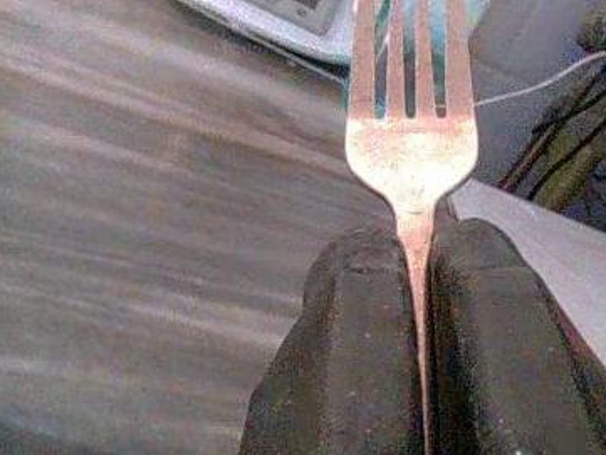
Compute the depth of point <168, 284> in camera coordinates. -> 10.3 in
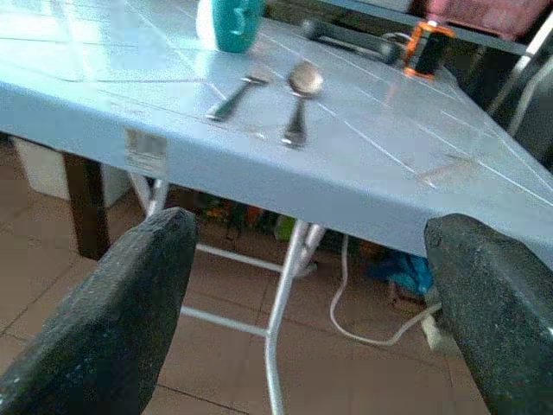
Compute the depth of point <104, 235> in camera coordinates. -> 41.5 in
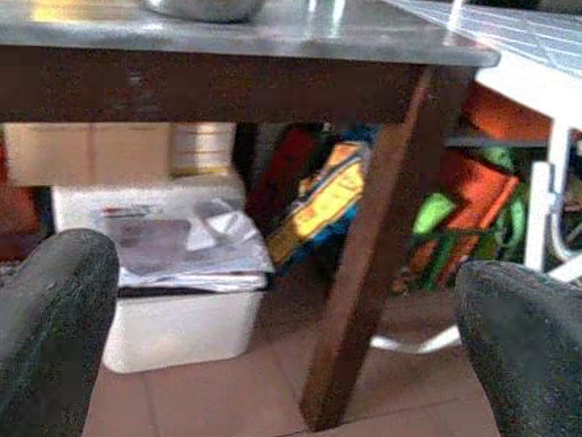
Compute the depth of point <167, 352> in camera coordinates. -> 40.8 in
